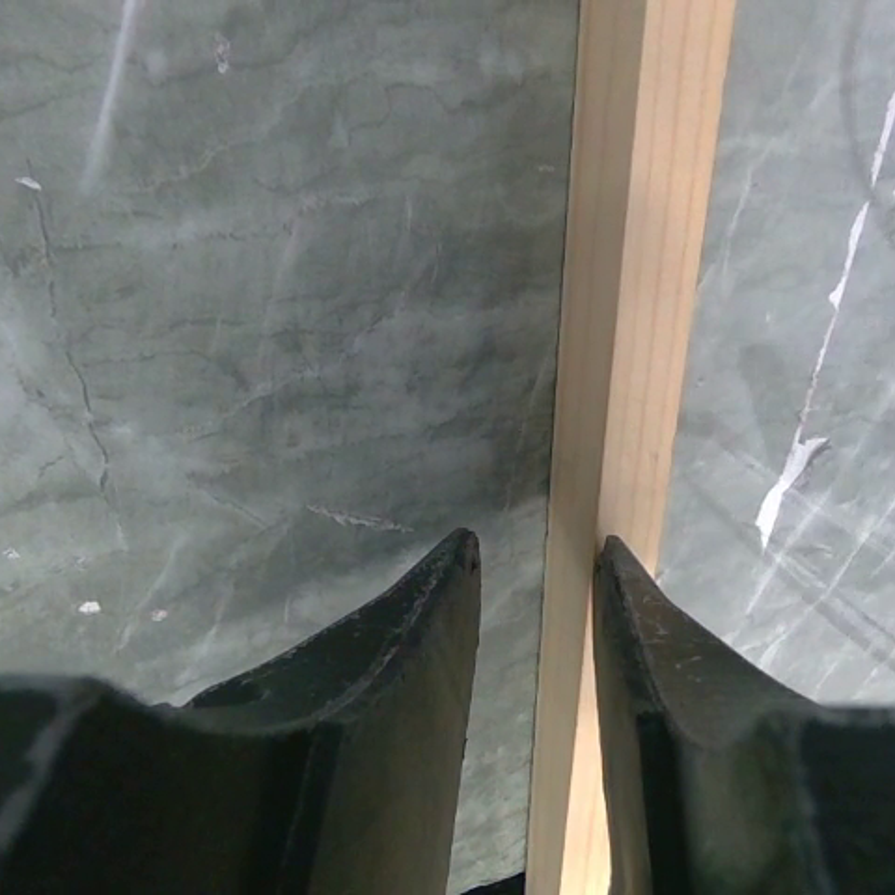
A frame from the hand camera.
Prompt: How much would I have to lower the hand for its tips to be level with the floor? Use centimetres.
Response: 1.6

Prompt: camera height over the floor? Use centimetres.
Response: 12.5

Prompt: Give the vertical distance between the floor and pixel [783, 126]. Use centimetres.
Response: 0.0

